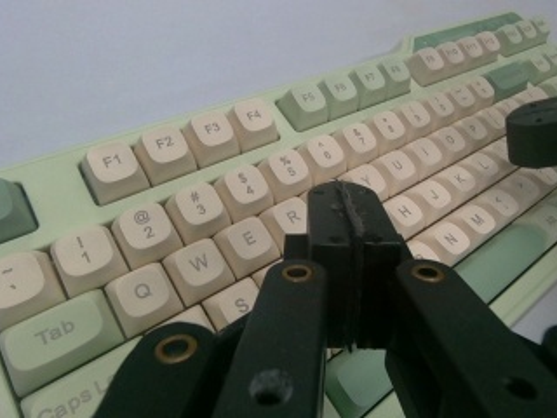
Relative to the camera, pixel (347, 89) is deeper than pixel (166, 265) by 52mm.
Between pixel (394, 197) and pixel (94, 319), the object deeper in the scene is pixel (394, 197).
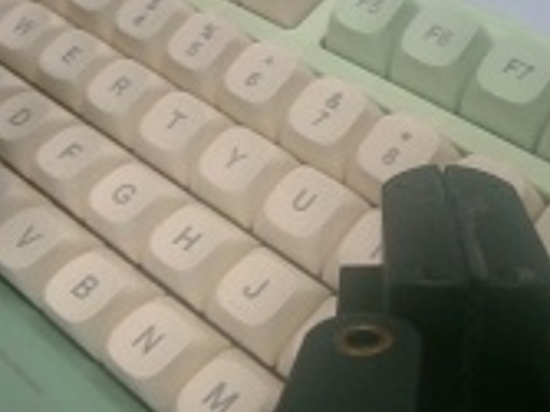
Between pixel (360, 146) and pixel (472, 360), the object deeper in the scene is pixel (360, 146).
